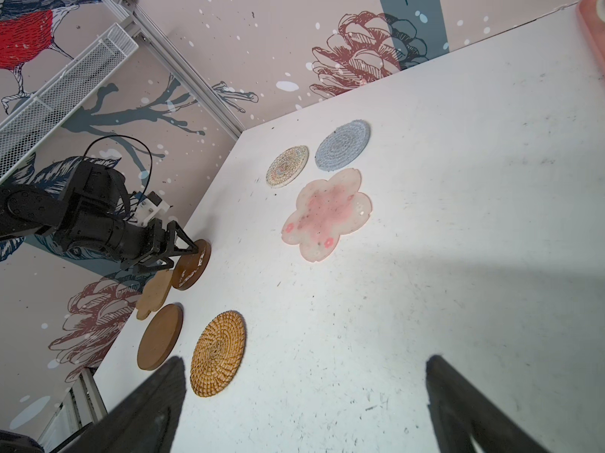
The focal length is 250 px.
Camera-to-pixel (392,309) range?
10 inches

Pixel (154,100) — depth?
27 inches

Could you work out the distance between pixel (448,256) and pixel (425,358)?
4 inches

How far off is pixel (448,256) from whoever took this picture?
10 inches

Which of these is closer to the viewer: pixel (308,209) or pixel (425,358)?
pixel (425,358)

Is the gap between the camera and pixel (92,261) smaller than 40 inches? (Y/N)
Y

